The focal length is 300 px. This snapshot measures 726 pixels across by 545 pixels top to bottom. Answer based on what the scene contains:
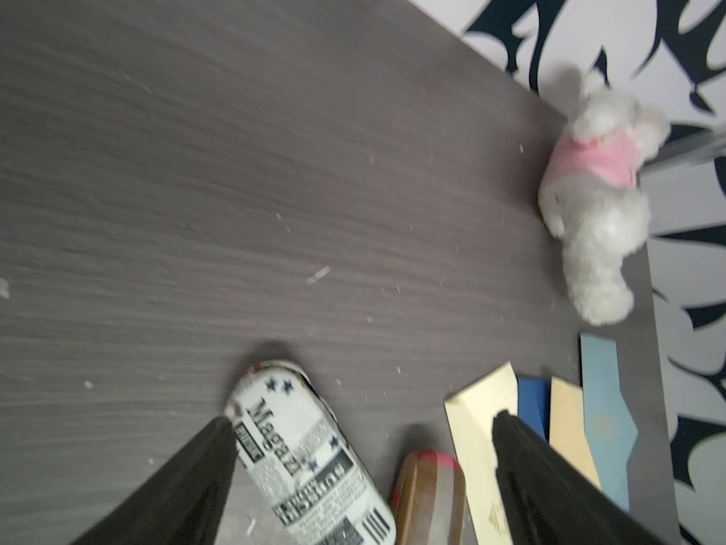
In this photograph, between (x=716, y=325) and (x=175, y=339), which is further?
(x=716, y=325)

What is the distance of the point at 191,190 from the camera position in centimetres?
21.9

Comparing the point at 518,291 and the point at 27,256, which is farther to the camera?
the point at 518,291

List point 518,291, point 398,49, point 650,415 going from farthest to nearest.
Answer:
point 650,415 > point 518,291 > point 398,49

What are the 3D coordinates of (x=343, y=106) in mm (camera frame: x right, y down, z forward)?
(-19, -154, 295)

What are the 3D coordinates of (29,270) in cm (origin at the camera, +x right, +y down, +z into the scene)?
(-19.2, -0.1, 17.3)

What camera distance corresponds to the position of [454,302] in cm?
33.2

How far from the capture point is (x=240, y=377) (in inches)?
8.68

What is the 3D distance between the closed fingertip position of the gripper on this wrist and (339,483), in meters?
0.144

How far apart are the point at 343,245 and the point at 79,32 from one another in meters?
0.229

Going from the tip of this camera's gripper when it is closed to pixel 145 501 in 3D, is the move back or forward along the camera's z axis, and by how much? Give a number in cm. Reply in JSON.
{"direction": "back", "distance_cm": 3.3}

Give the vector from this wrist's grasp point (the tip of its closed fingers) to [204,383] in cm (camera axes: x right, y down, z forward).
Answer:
(-10.7, 2.3, 11.2)

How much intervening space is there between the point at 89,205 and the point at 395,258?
236 mm

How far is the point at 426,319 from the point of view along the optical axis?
0.311 m

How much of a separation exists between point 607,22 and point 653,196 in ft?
1.422

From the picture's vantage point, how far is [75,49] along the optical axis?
19.5cm

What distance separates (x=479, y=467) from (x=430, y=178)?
28.0 centimetres

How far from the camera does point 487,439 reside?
1.065 feet

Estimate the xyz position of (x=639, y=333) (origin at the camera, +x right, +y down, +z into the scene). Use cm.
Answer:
(48.5, 9.9, 54.2)

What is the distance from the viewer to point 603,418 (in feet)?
1.460

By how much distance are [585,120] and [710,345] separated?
1.726ft

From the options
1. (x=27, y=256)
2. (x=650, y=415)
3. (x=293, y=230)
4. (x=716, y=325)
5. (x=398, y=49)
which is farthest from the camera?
(x=716, y=325)

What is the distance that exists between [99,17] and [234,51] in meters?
0.088

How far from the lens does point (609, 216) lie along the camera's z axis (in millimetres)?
279

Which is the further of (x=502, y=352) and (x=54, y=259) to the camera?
(x=502, y=352)

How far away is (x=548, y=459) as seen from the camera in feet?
0.249

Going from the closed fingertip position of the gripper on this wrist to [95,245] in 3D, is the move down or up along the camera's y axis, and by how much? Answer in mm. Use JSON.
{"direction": "up", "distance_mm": 63}
